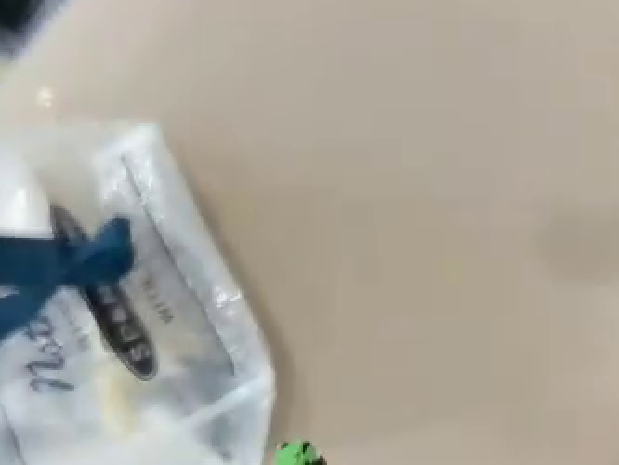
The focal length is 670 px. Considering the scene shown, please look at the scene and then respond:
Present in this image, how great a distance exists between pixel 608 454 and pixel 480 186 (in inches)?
8.02

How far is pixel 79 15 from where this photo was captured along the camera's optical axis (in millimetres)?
533

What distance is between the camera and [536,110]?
41.0cm

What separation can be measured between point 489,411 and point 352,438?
104mm

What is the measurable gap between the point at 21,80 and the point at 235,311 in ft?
0.998

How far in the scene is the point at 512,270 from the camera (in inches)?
16.67

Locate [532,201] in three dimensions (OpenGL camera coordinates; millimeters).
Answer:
(143, 21, -415)

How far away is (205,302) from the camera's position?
1.483ft

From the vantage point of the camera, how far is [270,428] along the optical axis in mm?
496

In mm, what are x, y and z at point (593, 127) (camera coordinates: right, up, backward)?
(180, 69, -397)

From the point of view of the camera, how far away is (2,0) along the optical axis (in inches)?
67.52

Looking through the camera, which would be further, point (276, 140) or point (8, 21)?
point (8, 21)

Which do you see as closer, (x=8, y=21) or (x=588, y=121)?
(x=588, y=121)

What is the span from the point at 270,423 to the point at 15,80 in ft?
1.239

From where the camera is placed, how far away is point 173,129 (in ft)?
1.658

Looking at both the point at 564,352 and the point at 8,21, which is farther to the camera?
the point at 8,21

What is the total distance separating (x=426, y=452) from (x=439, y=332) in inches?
3.56

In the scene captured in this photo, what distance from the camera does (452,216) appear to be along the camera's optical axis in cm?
43.5

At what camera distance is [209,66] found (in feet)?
1.611

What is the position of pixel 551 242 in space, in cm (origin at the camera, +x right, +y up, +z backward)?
(15.5, -0.6, -41.3)

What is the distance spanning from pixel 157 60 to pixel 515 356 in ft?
1.136
